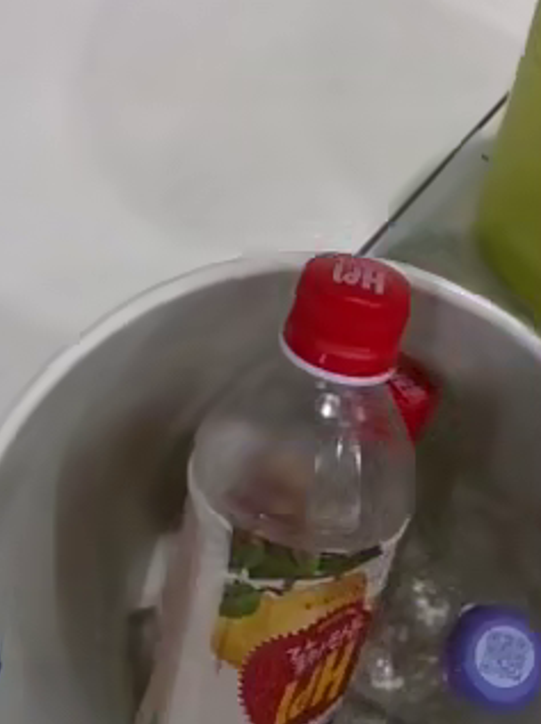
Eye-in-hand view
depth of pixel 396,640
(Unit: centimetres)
Close to 42.9 centimeters.
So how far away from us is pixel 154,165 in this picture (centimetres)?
That's 53.4 centimeters.
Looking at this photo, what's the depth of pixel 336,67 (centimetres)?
About 55.6 centimeters.
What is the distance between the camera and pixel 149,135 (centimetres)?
Around 53.9 centimeters.
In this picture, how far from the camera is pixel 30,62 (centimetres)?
The depth is 55.0 centimeters.
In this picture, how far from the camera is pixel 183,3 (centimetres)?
Maybe 56.5 centimeters.
